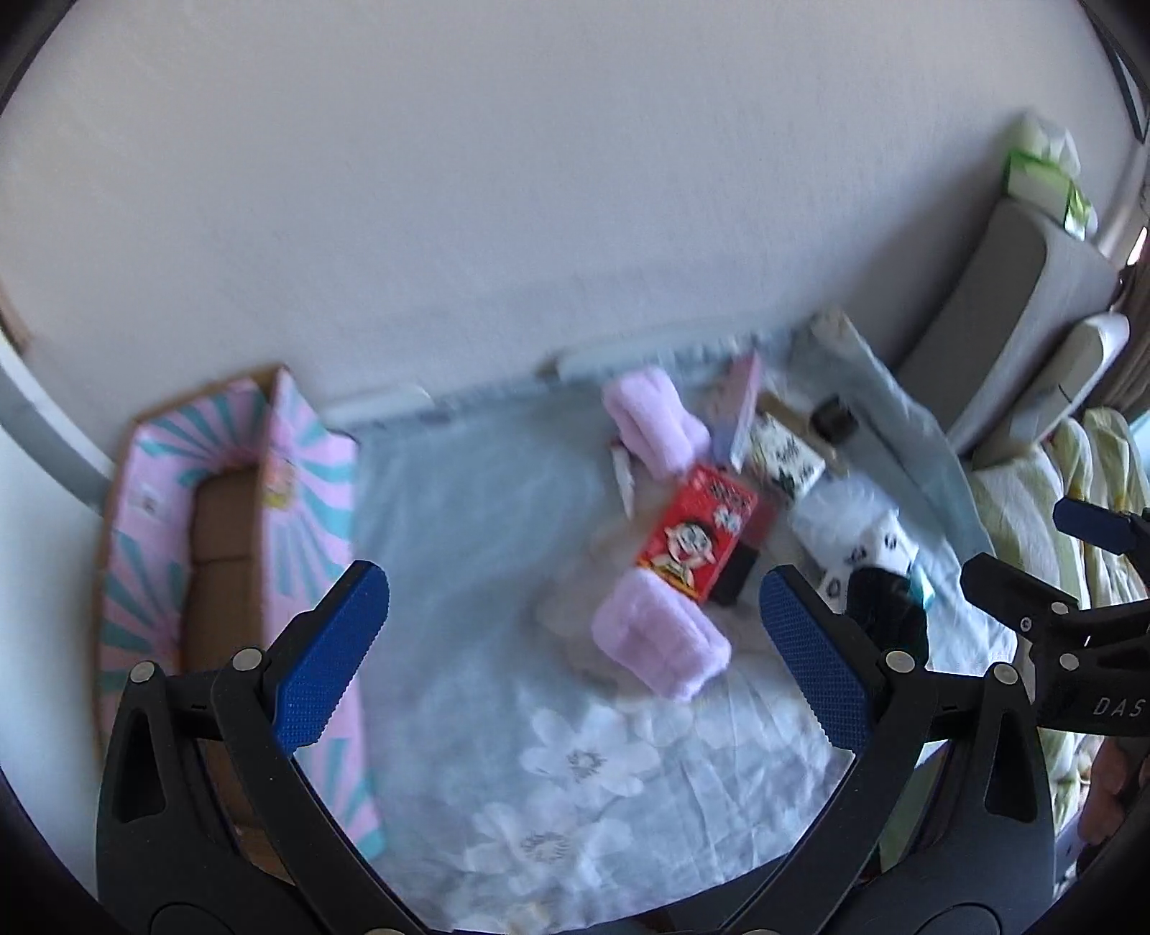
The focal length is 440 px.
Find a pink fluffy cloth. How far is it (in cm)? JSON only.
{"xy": [660, 433], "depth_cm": 32.9}
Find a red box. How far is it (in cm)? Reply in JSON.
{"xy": [688, 550], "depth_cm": 28.7}
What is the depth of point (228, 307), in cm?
21.9
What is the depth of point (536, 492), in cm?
33.5
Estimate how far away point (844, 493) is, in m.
0.320
